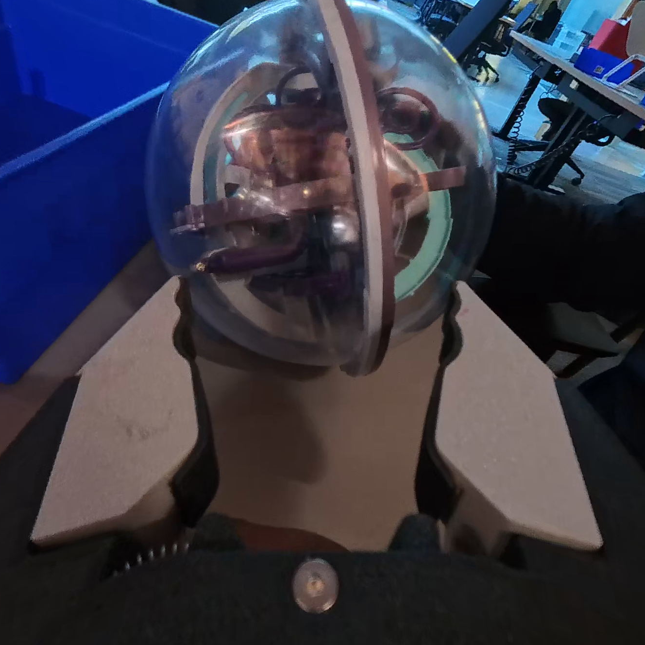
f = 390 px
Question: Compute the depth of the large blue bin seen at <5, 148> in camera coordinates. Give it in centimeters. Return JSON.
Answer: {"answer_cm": 28.4}

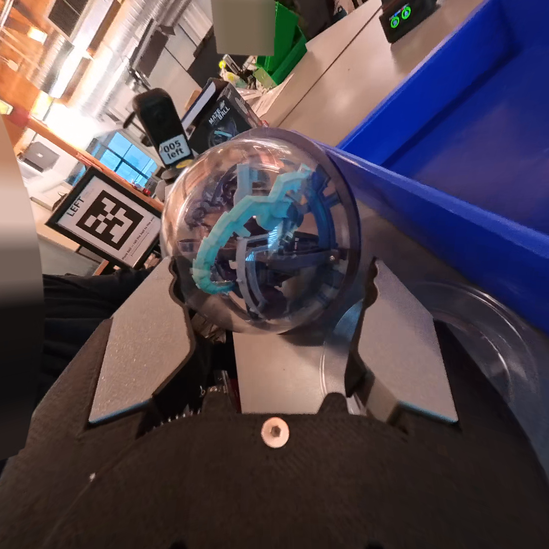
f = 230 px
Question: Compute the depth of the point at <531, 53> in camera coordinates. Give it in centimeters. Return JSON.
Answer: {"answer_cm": 20.4}

